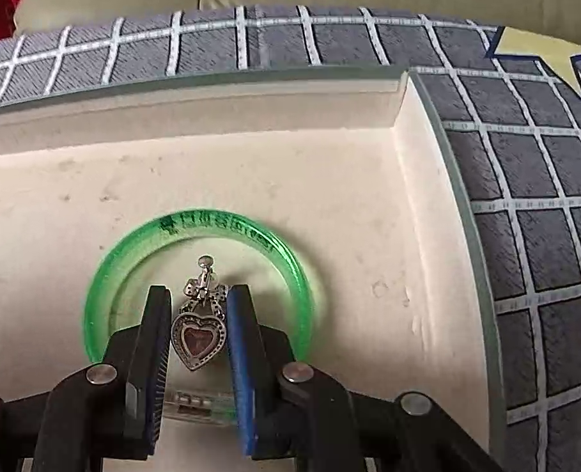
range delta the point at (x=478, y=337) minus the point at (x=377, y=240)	-0.041 m
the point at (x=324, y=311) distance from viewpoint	0.137 m
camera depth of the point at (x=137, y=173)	0.157 m
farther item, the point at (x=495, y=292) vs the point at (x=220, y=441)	The point at (x=495, y=292)
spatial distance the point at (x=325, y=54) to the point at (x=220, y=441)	0.190 m
